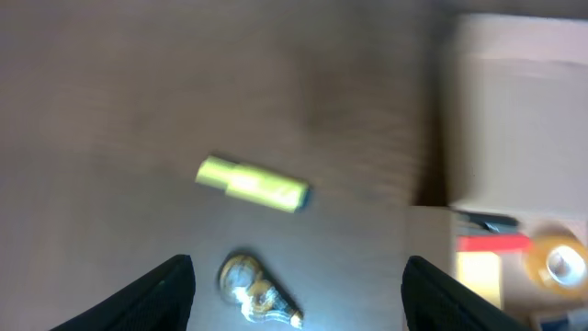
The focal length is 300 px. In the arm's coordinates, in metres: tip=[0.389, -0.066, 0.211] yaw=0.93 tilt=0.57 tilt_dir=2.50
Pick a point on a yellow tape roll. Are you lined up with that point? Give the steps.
Yellow tape roll: pixel (556, 257)
Spot straight below the gripper: (293, 221)
Error right in the picture ≈ 0.265 m
Error up in the picture ≈ -0.032 m
Picture right, in the arm's axes = (cos(yaw), sin(yaw)) = (cos(0.93), sin(0.93)) = (0.598, 0.802)
Picture up, in the arm's axes = (-sin(yaw), cos(yaw)) = (-0.802, 0.598)
Move = error right × picture right + error up × picture up = 0.265 × (0.598, 0.802) + (-0.032) × (-0.802, 0.598) = (0.184, 0.193) m
Goal = tip + move = (0.389, -0.066) + (0.184, 0.193) = (0.573, 0.127) m
Length of the move = √(0.184² + 0.193²) = 0.267 m
Lined up (within 0.02 m)? 0.267 ≥ 0.02, so no
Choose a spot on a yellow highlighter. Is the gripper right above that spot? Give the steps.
Yellow highlighter: pixel (252, 184)
Spot straight below the gripper: (293, 221)
Error right in the picture ≈ -0.044 m
Error up in the picture ≈ 0.038 m
Picture right, in the arm's axes = (cos(yaw), sin(yaw)) = (cos(0.93), sin(0.93)) = (0.598, 0.802)
Picture up, in the arm's axes = (-sin(yaw), cos(yaw)) = (-0.802, 0.598)
Move = error right × picture right + error up × picture up = -0.044 × (0.598, 0.802) + 0.038 × (-0.802, 0.598) = (-0.057, -0.013) m
Goal = tip + move = (0.389, -0.066) + (-0.057, -0.013) = (0.332, -0.079) m
Length of the move = √((-0.057)² + (-0.013)²) = 0.058 m
Lined up (within 0.02 m)? 0.058 ≥ 0.02, so no
